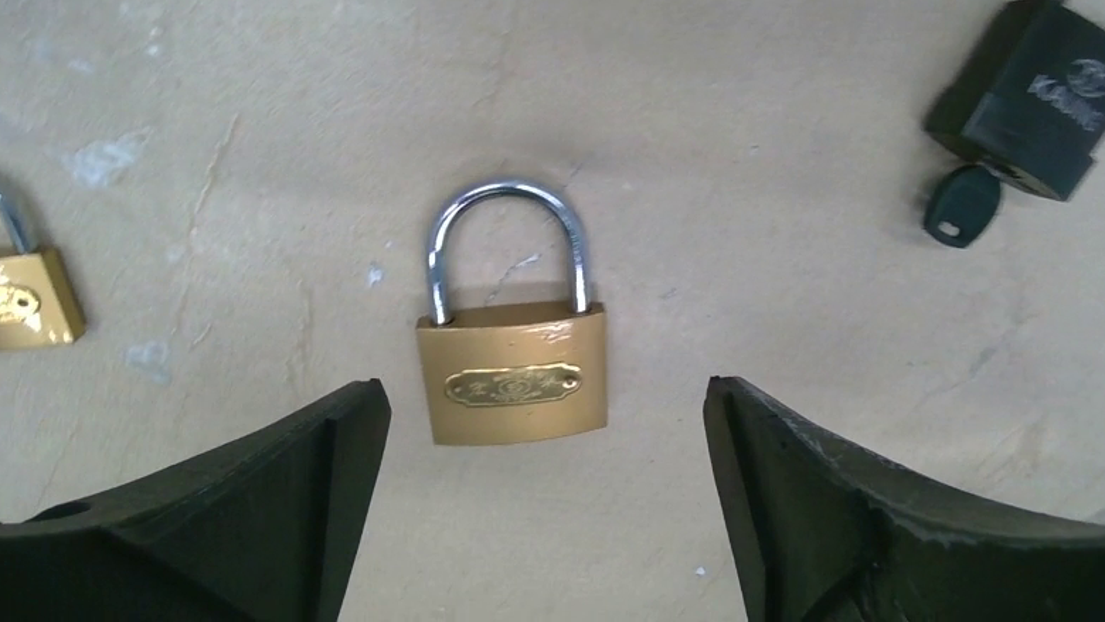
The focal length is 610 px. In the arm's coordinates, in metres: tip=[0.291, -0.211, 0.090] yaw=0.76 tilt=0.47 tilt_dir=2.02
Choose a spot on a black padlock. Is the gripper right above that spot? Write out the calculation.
Black padlock: pixel (1027, 108)
Going straight down, the gripper lands at: (524, 275)
Offset right in the image: about 0.161 m
Offset up in the image: about 0.061 m
Image right, in the arm's axes = (cos(yaw), sin(yaw)) = (cos(0.76), sin(0.76)) = (0.725, 0.689)
Image up, in the arm's axes = (-sin(yaw), cos(yaw)) = (-0.689, 0.725)
Move = offset right * image right + offset up * image up = 0.161 * (0.725, 0.689) + 0.061 * (-0.689, 0.725) = (0.075, 0.155) m
New position = tip + move = (0.291, -0.211) + (0.075, 0.155) = (0.366, -0.056) m
Length of the move = sqrt(0.075^2 + 0.155^2) = 0.172 m
Lined up (within 0.02 m)? 0.172 >= 0.02, so no
